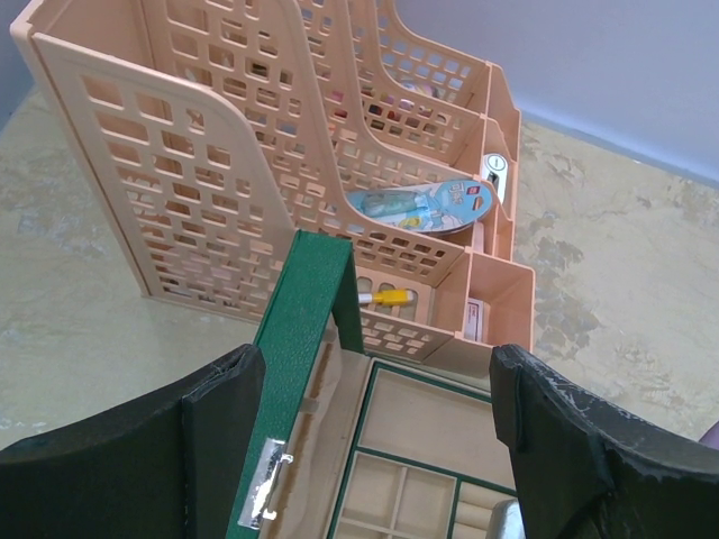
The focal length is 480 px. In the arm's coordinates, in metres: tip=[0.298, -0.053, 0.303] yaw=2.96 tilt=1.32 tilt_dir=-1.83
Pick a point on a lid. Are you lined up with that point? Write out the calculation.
Lid: at (312, 293)
Going straight down, the gripper lands at: (306, 445)
Gap right in the picture: about -0.017 m
Gap up in the picture: about 0.049 m
Picture right, in the arm's axes = (cos(yaw), sin(yaw)) = (cos(2.96), sin(2.96)) = (-0.984, 0.181)
Picture up, in the arm's axes = (-sin(yaw), cos(yaw)) = (-0.181, -0.984)
Move = gap right * picture right + gap up * picture up = -0.017 * (-0.984, 0.181) + 0.049 * (-0.181, -0.984) = (0.008, -0.051) m
New position = tip + move = (0.298, -0.053) + (0.008, -0.051) = (0.306, -0.104) m
Length of the move = sqrt(0.008^2 + (-0.051)^2) = 0.052 m
Lined up (within 0.02 m)? 0.052 >= 0.02, so no
